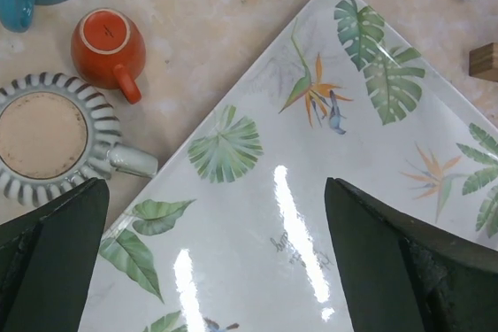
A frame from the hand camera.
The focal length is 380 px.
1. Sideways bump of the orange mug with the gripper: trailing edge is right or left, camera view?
right
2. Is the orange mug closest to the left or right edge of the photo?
left
